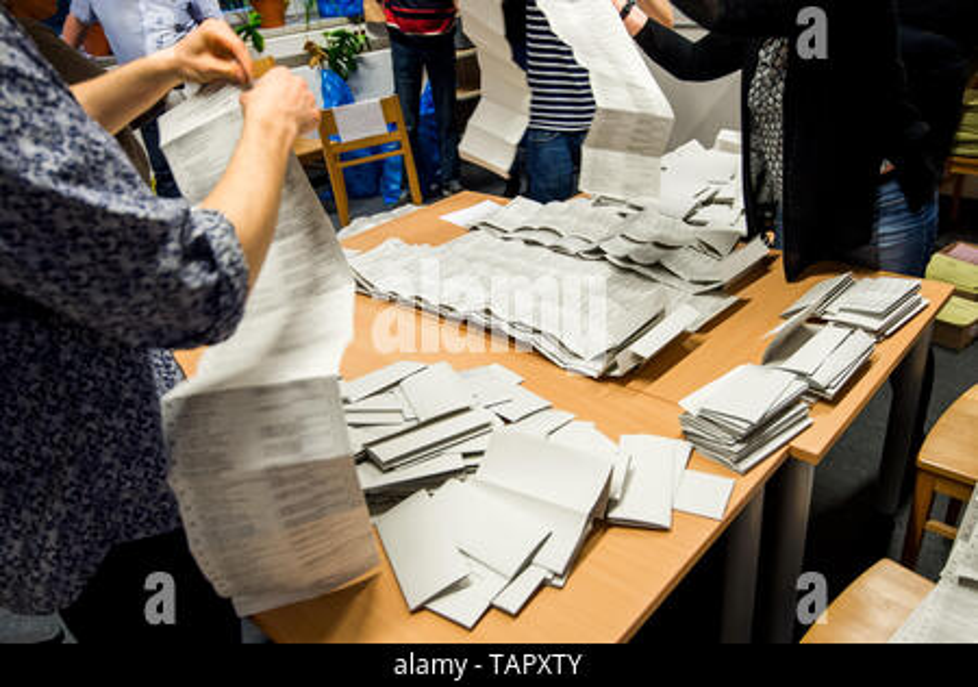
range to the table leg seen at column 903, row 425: 2.29m
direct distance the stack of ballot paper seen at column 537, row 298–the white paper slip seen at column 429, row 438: 0.54m
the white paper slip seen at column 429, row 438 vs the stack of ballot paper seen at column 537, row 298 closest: the white paper slip
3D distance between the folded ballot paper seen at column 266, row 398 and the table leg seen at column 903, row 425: 1.67m
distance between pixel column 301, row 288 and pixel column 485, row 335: 0.71m
